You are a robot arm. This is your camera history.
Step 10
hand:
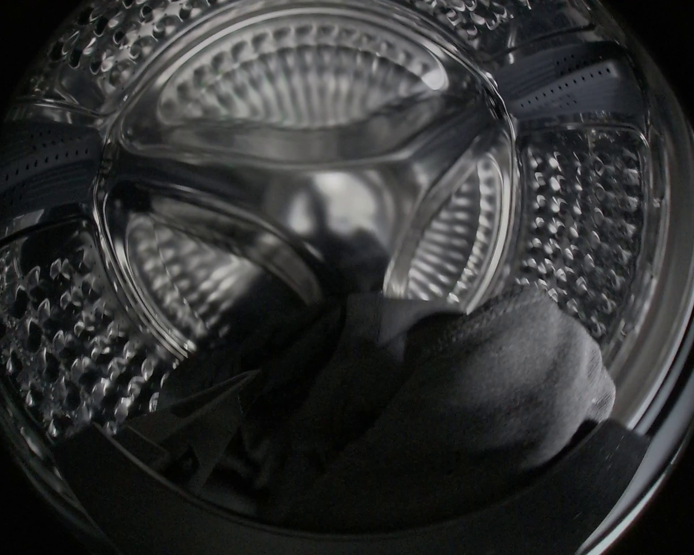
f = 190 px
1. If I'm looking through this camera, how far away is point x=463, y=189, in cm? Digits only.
18.4
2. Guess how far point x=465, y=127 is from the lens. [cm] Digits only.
14.7
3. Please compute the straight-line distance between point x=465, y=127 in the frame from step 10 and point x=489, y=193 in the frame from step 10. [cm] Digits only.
9.7
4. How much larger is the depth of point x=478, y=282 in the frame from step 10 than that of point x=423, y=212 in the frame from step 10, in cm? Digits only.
9.7
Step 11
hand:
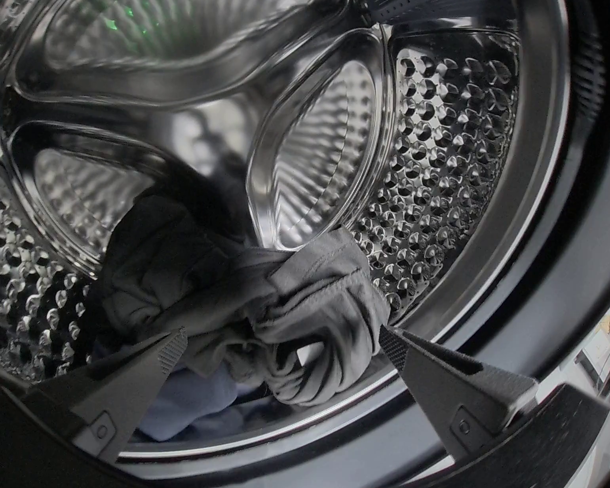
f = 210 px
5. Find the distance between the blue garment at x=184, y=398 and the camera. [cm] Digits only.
10.5
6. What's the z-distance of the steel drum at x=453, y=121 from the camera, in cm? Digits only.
19.7
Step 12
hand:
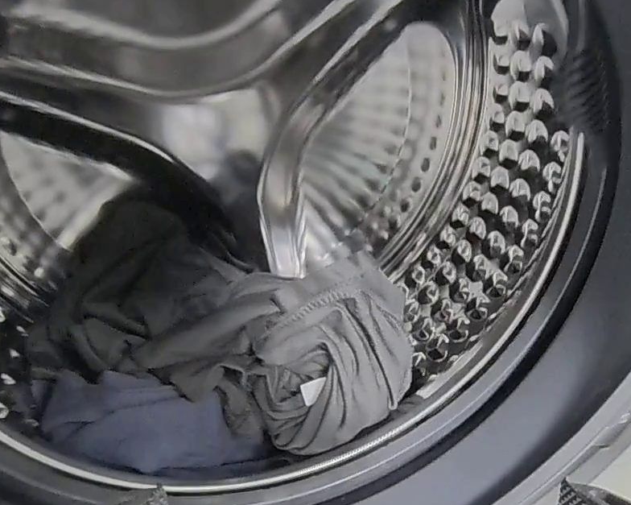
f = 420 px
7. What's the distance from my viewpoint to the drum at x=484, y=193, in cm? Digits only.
39.7
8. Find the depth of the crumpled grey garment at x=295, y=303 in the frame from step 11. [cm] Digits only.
12.2
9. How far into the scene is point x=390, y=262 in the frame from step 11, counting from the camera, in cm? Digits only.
29.4
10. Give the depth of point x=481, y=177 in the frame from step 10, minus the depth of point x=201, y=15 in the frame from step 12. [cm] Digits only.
-9.5
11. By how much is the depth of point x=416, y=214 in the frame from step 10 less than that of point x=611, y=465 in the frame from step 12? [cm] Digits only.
6.5
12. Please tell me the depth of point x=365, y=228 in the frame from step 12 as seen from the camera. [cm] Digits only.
46.7
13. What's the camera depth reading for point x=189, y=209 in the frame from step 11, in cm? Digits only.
19.9
